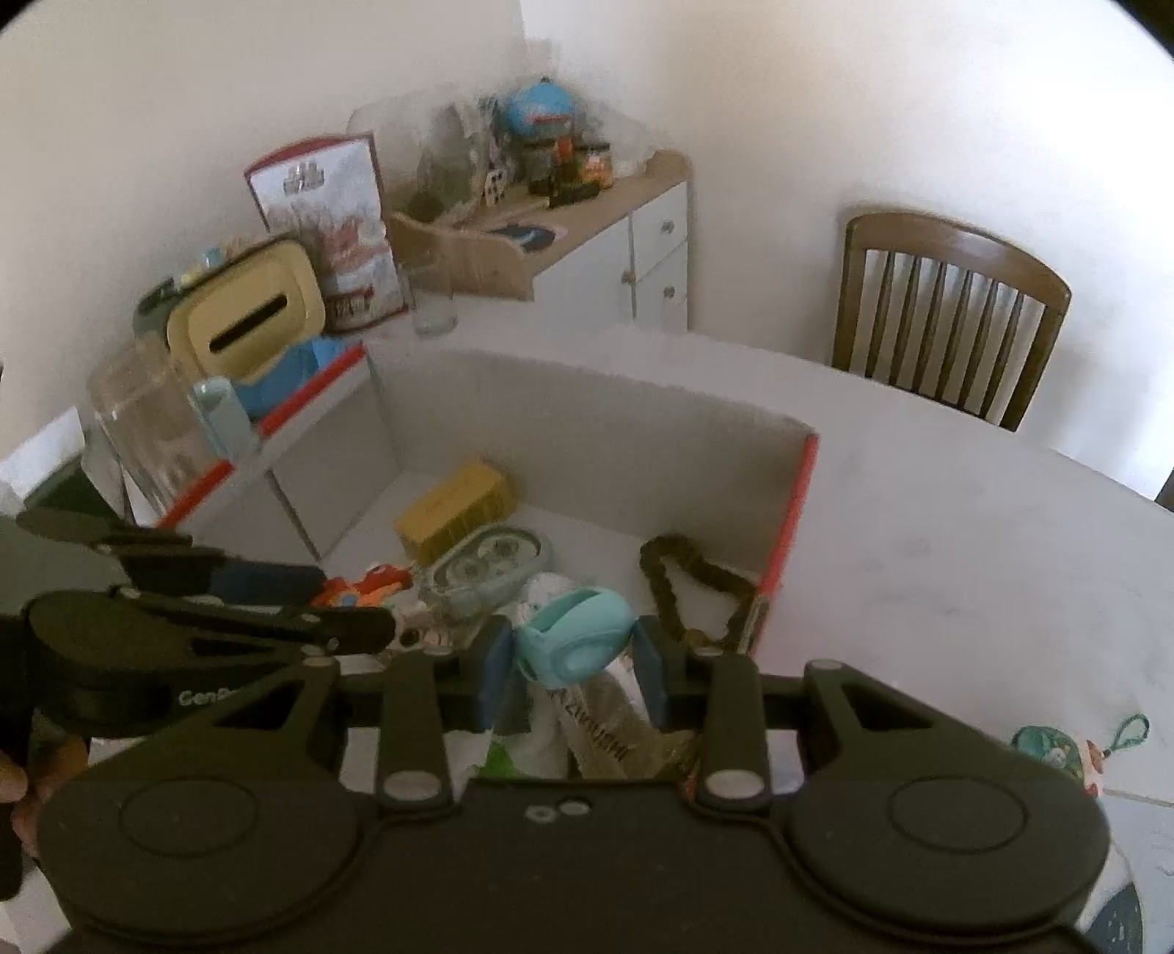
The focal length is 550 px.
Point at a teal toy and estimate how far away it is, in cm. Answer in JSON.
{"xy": [572, 637], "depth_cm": 12.5}
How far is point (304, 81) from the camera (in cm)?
51.9
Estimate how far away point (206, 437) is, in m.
0.275
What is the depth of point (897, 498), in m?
0.328
